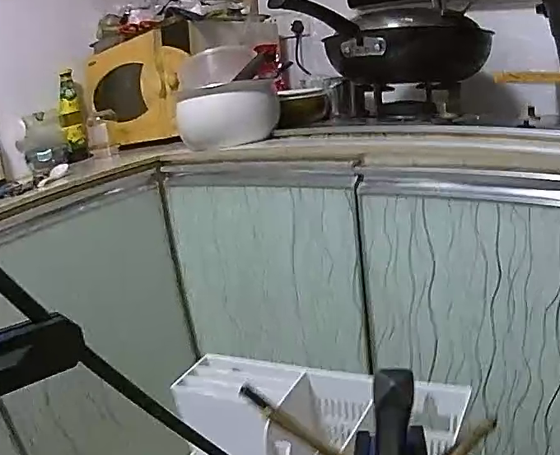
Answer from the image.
- Report the depth value at point <300, 289>. Measure in cm.
= 81.4
- Report the depth value at the white utensil holder at <222, 393>. Measure in cm.
= 38.9
- Report the depth value at point <106, 19>. Measure in cm.
= 128.2
- Report the depth value at point <401, 249>. Measure in cm.
= 66.9
- Report the depth value at point <317, 160>. Measure in cm.
= 72.2
- Report the depth value at point <479, 353>. Measure in cm.
= 62.3
- Can you estimate how far point <385, 6> is from the white utensil holder at <222, 393>? Measure in cm.
= 109.5
